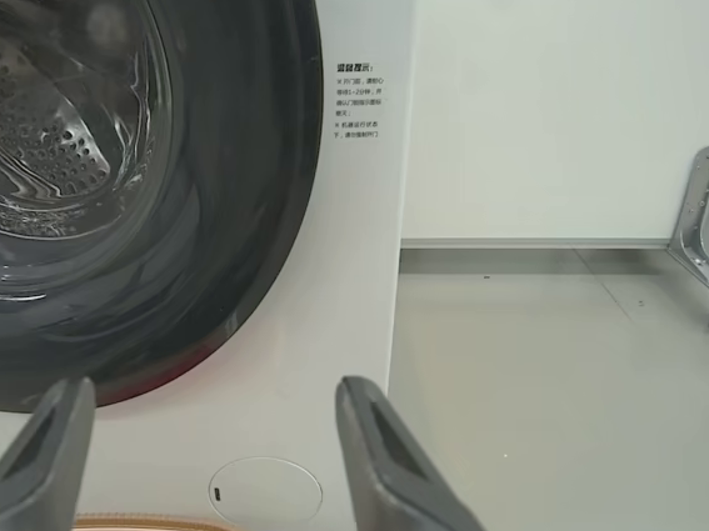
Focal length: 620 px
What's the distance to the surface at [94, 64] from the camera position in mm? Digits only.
438

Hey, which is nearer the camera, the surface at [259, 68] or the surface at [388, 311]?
surface at [259, 68]

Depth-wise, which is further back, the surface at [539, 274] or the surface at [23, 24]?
surface at [539, 274]

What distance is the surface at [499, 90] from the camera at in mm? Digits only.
1038

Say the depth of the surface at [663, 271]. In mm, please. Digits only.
1230

